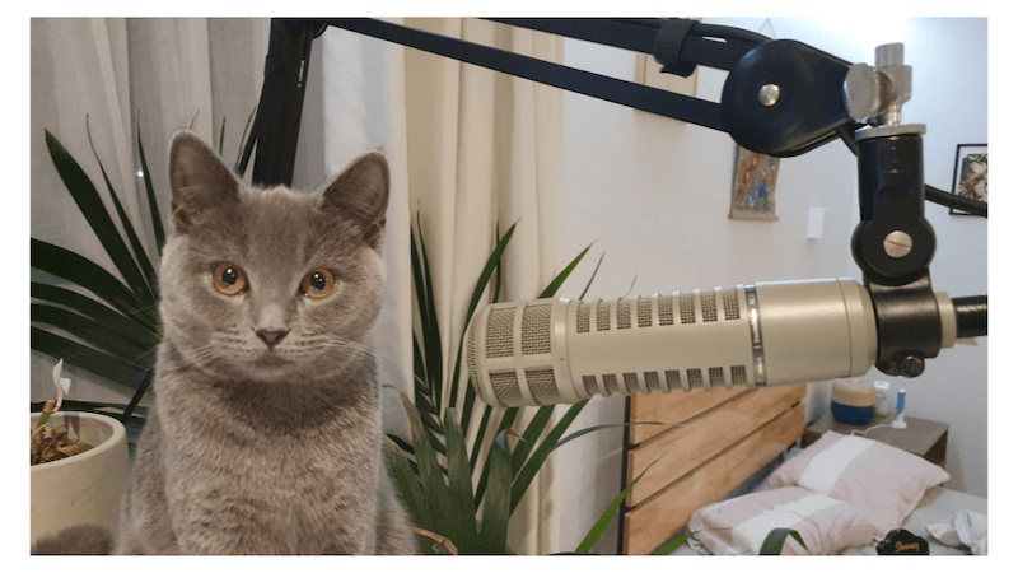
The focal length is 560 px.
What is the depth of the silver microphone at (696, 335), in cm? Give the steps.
Edges: (464, 359), (876, 328)
Actual size across the line of sight ≈ 22.9 cm
Apparent size = √((876 − 464)² + (359 − 328)²) = 413 px
Distance from the camera = focal length × actual size ÷ apparent size = 560 × 22.9 ÷ 413 = 31.1 cm
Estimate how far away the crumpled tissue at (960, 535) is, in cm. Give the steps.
Edges: (926, 526), (987, 546)
Actual size across the line of sight ≈ 20.5 cm
Apparent size = √((987 − 926)² + (546 − 526)²) = 64 px
Distance from the camera = focal length × actual size ÷ apparent size = 560 × 20.5 ÷ 64 = 179.4 cm
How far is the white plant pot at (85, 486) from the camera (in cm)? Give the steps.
Edges: (80, 411), (80, 525)
Actual size across the line of sight ≈ 9.6 cm
Apparent size = 525 − 411 = 114 px
Distance from the camera = focal length × actual size ÷ apparent size = 560 × 9.6 ÷ 114 = 47.2 cm
